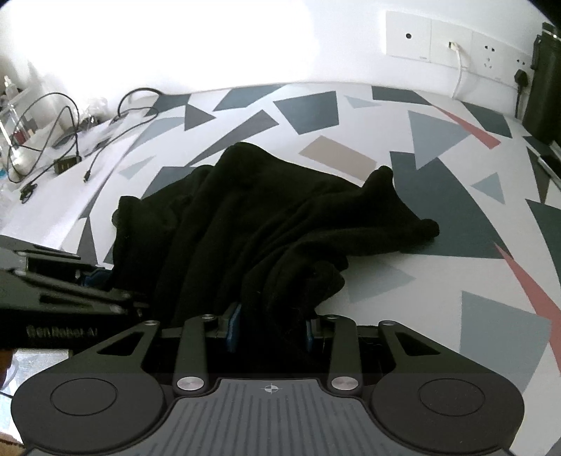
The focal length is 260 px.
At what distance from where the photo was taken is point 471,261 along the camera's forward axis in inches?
6.47

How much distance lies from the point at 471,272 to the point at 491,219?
0.077m

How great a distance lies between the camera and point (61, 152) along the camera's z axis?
1.546 ft

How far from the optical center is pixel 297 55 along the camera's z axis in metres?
0.387

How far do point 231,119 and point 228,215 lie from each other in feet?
0.851

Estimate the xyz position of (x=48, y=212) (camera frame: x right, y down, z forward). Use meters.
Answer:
(-0.366, -0.053, 0.323)

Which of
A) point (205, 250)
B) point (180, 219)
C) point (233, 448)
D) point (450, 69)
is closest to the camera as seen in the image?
point (233, 448)

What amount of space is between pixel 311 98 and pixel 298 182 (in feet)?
0.891

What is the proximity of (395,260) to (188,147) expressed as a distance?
292mm

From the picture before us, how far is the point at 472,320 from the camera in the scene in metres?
0.138

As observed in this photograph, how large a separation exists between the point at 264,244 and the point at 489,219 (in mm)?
220

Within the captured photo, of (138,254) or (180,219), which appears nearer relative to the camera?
(138,254)

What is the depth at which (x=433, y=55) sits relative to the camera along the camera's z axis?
302 millimetres

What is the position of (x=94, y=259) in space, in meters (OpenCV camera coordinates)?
(-0.179, 0.016, 0.230)

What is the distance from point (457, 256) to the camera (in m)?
0.170

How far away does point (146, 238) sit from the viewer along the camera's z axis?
15.3cm

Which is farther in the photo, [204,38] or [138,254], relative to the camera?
[204,38]

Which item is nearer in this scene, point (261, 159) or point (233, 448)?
point (233, 448)

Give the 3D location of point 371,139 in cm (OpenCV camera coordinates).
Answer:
(12.5, -12.5, 27.8)

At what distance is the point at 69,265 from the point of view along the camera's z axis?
5.41 inches

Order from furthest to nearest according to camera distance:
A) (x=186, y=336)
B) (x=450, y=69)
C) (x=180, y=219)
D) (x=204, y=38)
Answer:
(x=204, y=38) > (x=450, y=69) > (x=180, y=219) > (x=186, y=336)

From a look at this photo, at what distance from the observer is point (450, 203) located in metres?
0.203

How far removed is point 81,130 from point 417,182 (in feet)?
2.539
